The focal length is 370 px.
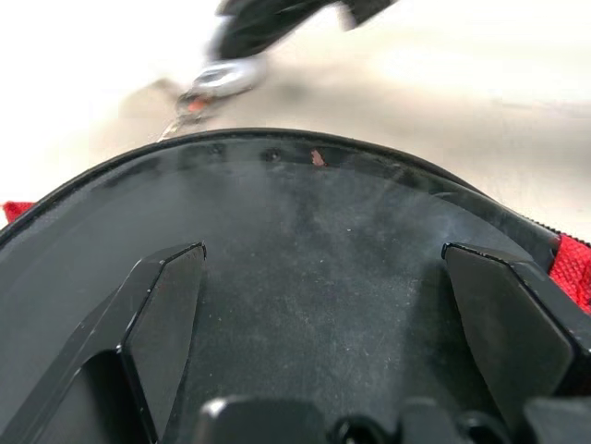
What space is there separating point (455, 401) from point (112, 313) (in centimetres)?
7.4

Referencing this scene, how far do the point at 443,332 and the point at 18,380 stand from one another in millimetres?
106

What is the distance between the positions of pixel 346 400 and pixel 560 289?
1.97 inches

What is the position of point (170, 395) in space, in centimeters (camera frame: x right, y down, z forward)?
(-2.6, 3.5, 7.4)

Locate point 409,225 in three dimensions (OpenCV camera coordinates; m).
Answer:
(0.038, 0.000, 0.120)

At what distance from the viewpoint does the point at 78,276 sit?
11.3 cm

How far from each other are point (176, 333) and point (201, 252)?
30 mm

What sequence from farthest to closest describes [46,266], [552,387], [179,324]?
[46,266] → [179,324] → [552,387]

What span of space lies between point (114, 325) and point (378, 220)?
87mm

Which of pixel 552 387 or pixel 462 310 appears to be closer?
pixel 552 387

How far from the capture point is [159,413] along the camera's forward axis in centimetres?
6.7

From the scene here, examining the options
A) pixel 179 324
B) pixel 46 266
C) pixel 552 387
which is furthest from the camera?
pixel 46 266

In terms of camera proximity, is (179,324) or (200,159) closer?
(179,324)

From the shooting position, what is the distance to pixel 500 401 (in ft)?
0.240

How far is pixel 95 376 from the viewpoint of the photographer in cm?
5.6

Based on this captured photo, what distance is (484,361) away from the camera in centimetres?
8.2

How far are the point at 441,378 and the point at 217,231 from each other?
7.9 centimetres

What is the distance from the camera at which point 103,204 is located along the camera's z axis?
0.437ft

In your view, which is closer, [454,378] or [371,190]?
[454,378]

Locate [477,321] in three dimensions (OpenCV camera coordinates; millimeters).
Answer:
(44, 23, 87)

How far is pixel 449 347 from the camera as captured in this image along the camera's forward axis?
0.297ft

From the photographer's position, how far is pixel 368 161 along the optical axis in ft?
0.474

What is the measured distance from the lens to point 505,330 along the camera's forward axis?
0.074m
